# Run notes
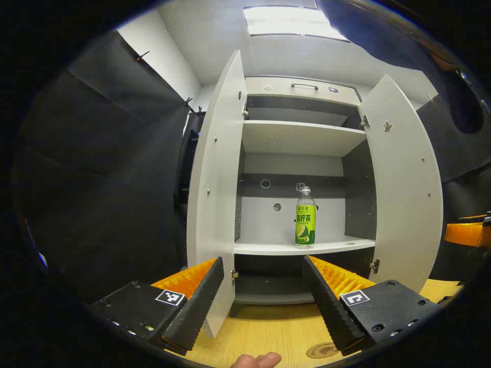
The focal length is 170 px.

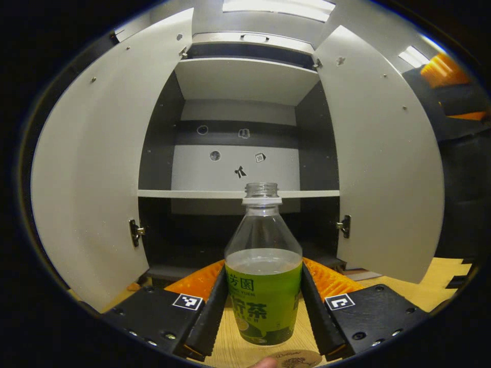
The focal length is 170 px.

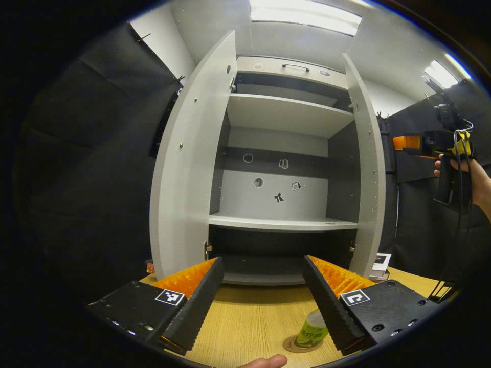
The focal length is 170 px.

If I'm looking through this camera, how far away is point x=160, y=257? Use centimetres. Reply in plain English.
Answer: Looks like 15.9 centimeters.
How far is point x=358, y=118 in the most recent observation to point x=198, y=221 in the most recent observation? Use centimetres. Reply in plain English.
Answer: Roughly 60.4 centimeters.
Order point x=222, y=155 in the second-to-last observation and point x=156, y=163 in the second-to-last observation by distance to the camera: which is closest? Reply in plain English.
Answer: Point x=156, y=163 in the second-to-last observation, I think.
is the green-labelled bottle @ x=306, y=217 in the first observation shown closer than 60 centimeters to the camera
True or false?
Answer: True.
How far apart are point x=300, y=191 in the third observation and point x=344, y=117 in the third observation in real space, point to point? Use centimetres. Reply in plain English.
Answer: The distance is about 40.6 centimeters.
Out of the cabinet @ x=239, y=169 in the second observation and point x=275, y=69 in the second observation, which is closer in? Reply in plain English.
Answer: I'd say point x=275, y=69 in the second observation.
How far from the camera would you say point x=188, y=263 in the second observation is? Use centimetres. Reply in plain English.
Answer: It's 37.3 centimeters away.
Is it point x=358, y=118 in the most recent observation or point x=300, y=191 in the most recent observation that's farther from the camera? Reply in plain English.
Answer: Point x=300, y=191 in the most recent observation is the more distant one.
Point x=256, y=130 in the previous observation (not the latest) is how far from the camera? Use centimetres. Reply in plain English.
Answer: Estimated at 61.0 centimeters.
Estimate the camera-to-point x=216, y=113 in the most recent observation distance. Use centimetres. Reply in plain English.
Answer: Depth: 37.0 centimeters.
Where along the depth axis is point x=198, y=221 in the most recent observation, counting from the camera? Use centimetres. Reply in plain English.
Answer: 32.3 centimeters or so.
